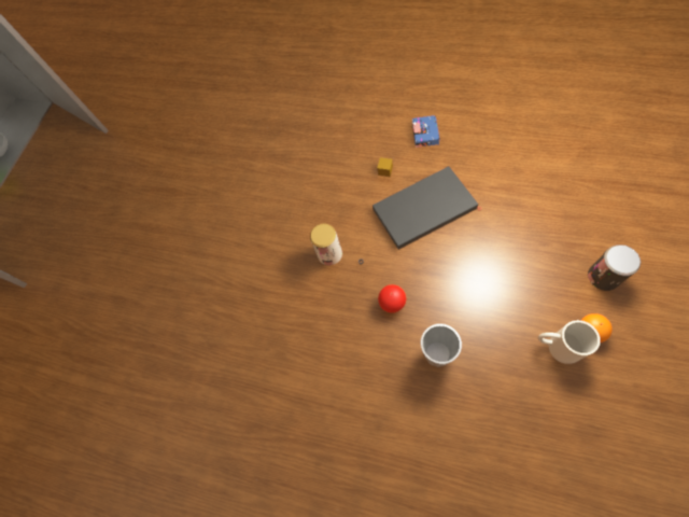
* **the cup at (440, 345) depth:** 104.8 centimeters
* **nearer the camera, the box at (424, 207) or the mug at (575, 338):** The mug
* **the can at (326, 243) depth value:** 106.6 centimeters
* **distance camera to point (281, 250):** 121.3 centimeters
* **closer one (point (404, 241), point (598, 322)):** Point (598, 322)
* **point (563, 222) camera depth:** 113.9 centimeters
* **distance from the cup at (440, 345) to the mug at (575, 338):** 30.8 centimeters
